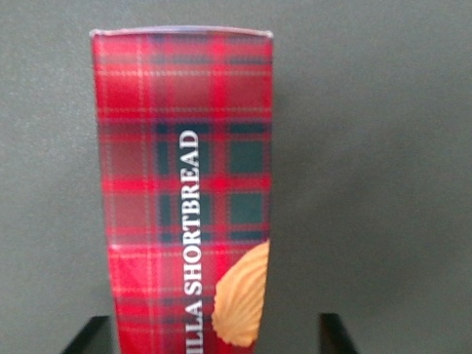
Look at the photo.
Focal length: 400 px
Operator: Where does the plaid box at (x=183, y=199) sit relative to the end effector, in its frame, along all three axes?
Robot: left: 3 millimetres / up: 61 millimetres / back: 55 millimetres
